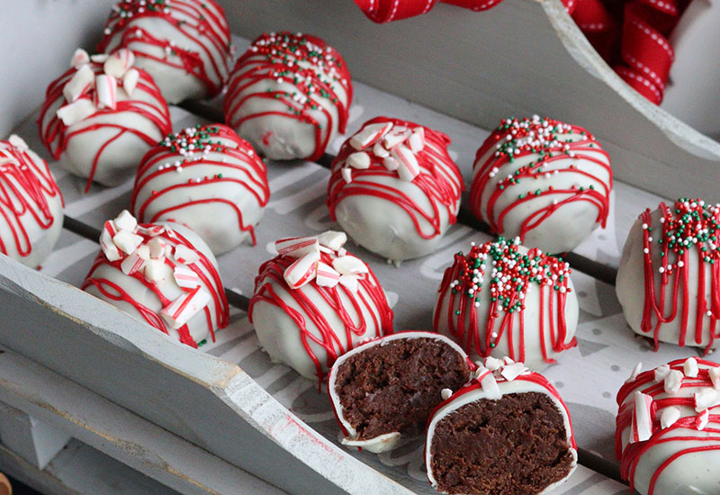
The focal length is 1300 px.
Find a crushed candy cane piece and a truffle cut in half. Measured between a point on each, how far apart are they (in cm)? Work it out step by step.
Crushed candy cane piece: at (642, 418), depth ≈ 32.7 cm
Truffle cut in half: at (394, 387), depth ≈ 34.1 cm
Offset in the image plane ≈ 6.2 cm
Depth offset = 34.1 − 32.7 = 1.4 cm
Straight-line distance = √(offset in the image plane² + depth offset²) = √(6.2² + 1.4²) = 6.4 cm
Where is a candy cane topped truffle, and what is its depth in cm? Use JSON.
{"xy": [317, 303], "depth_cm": 35.0}
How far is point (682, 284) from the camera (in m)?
0.35
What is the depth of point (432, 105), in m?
0.44
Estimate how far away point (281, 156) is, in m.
0.41
